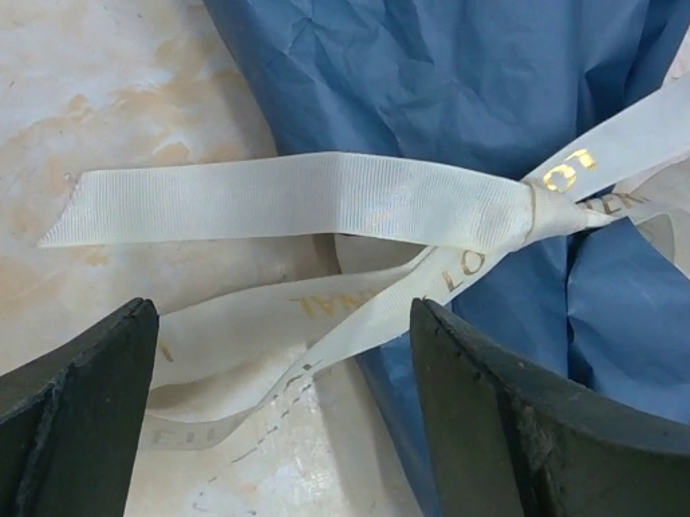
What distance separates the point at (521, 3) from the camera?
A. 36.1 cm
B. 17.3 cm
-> B. 17.3 cm
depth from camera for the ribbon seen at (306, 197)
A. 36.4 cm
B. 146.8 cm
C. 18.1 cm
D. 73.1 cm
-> C. 18.1 cm
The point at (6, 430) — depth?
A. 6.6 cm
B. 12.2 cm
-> A. 6.6 cm
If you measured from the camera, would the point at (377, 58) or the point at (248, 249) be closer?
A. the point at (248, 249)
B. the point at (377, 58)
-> B. the point at (377, 58)
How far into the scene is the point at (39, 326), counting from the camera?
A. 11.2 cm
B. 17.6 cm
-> B. 17.6 cm
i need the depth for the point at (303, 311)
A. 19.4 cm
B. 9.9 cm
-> A. 19.4 cm
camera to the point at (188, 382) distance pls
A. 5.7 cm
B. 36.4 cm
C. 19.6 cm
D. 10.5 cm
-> C. 19.6 cm
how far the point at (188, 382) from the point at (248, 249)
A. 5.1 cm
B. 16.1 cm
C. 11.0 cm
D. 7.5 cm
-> A. 5.1 cm
